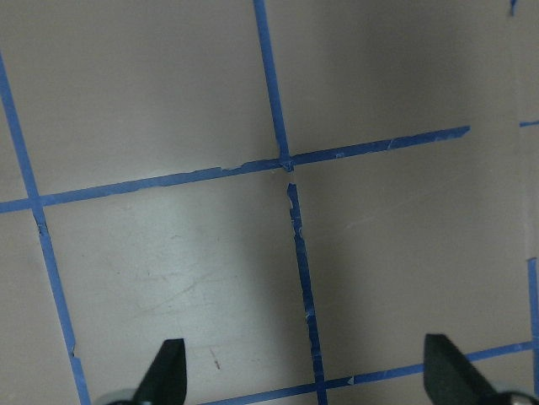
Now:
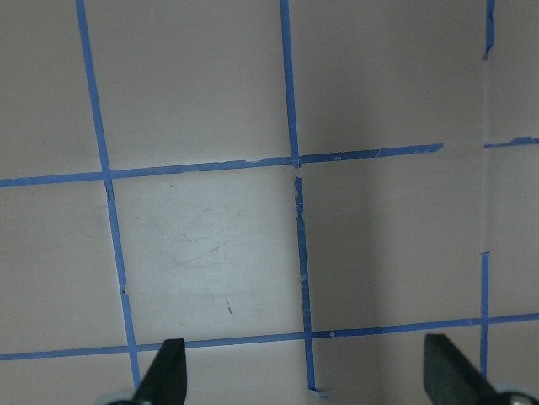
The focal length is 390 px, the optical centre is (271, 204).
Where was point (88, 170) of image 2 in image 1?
[8, 198]
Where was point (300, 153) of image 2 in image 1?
[291, 153]
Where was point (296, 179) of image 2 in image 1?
[289, 186]
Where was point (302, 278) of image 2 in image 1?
[308, 313]
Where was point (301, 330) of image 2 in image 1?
[312, 380]
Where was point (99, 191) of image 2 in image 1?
[27, 225]
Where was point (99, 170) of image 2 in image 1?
[24, 196]
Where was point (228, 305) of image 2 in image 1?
[214, 359]
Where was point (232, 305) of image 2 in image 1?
[219, 358]
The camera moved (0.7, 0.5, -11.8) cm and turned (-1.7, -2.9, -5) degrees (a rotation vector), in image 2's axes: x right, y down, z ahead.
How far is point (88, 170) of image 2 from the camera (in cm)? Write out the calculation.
Match in image 1: (8, 198)
Lens distortion: small
Corrected for the turn = (8, 198) rotated by (1.7, 2.9, 5) degrees = (37, 165)
Parallax in x = 37 - 88 = -51 px
Pixels from centre = 37 - 271 = -234 px
Depth = (focal length × move right - pixels from centre × move ahead) / parallax = (390 × 0.7 - (-234) × (-11.8)) / (-51) = (273 - 2761.2) / (-51) = -2488.2 / (-51) = 48.8 cm
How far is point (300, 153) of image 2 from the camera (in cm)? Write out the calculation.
Match in image 1: (291, 153)
Lens distortion: small
Corrected for the turn = (291, 153) rotated by (1.7, 2.9, 5) degrees = (316, 144)
Parallax in x = 316 - 300 = 16 px
Pixels from centre = 316 - 271 = 45 px
Depth = (focal length × move right - pixels from centre × move ahead) / parallax = (390 × 0.7 - 45 × (-11.8)) / 16 = (273 - (-531)) / 16 = 804 / 16 = 50.2 cm
